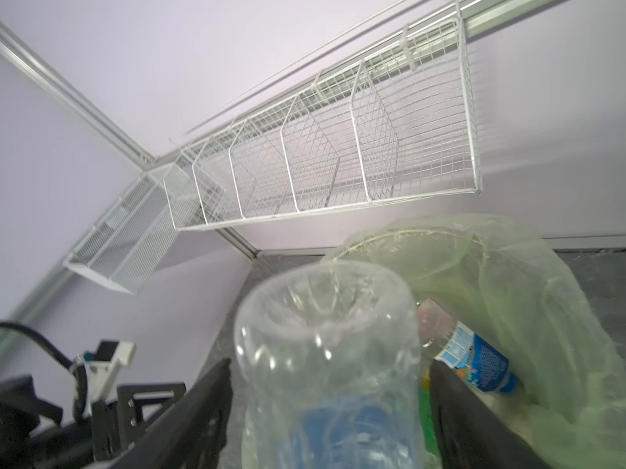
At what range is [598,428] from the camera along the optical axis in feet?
0.43

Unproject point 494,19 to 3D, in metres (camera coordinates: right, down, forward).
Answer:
(0.182, -0.201, 0.245)

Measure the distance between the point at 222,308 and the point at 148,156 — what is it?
454 millimetres

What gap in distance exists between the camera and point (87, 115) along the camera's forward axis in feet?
2.04

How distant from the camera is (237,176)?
0.62m

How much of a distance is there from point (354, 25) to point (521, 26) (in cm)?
18.1

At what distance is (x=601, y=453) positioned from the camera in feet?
0.42

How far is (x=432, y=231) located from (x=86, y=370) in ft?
1.59

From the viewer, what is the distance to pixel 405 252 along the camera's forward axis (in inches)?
10.50

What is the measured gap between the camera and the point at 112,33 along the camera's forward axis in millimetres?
453

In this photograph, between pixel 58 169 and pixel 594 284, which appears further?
pixel 58 169

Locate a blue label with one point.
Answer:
(349, 434)

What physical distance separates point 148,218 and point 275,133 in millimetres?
375

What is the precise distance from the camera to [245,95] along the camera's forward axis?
0.45m

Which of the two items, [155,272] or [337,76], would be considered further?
[155,272]

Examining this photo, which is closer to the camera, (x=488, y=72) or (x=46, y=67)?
(x=488, y=72)

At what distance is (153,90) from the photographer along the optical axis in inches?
20.47

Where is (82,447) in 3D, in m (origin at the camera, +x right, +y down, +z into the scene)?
(-0.275, 0.239, 0.344)
